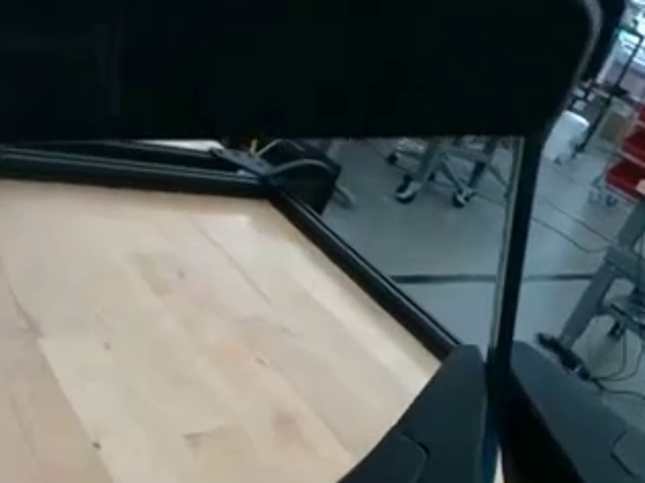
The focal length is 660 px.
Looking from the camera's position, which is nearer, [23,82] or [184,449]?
[23,82]

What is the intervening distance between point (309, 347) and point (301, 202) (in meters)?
0.258

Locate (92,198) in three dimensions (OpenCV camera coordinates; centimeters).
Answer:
(-19.2, -3.6, 59.6)

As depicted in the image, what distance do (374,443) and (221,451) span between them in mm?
104

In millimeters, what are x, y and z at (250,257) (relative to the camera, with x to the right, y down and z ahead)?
(-62, 15, 603)

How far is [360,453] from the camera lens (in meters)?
0.412

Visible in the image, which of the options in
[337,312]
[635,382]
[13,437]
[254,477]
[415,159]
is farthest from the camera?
[415,159]

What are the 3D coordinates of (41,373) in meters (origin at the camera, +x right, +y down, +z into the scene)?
(-0.152, 0.073, 0.385)

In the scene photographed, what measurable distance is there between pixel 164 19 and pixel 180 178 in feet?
2.075

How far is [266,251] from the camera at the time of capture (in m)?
0.624

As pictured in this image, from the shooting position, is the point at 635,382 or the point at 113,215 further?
the point at 635,382

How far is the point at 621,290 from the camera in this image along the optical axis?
2787mm

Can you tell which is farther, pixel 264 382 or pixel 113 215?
pixel 113 215

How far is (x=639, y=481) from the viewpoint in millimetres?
58

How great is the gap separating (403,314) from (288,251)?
0.417 ft

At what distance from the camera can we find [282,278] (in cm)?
58.9

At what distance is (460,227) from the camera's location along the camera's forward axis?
384.4 cm

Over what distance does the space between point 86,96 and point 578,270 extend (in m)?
4.000

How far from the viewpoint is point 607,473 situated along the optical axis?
0.196 ft

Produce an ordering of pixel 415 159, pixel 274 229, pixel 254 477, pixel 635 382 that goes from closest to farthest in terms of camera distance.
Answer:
pixel 254 477 → pixel 274 229 → pixel 635 382 → pixel 415 159

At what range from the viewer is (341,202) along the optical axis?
3.467 metres

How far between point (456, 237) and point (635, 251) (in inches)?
45.00

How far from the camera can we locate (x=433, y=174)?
4.339 meters
